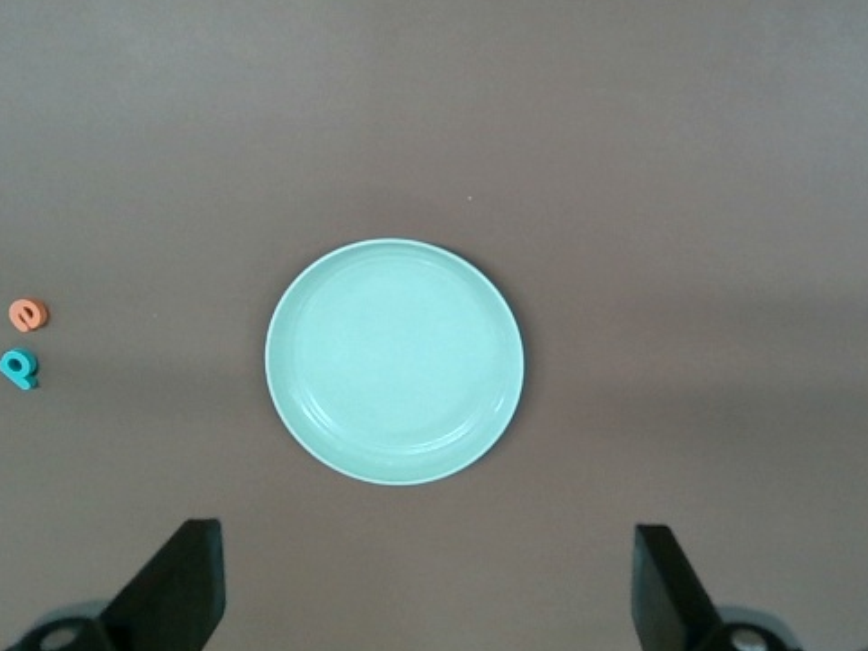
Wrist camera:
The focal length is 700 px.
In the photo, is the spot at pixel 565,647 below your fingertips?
yes
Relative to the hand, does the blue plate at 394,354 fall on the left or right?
left
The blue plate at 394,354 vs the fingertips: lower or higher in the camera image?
higher
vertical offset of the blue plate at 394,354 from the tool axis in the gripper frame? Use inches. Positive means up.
-1.6
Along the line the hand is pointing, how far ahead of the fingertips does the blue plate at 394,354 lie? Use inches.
15.3
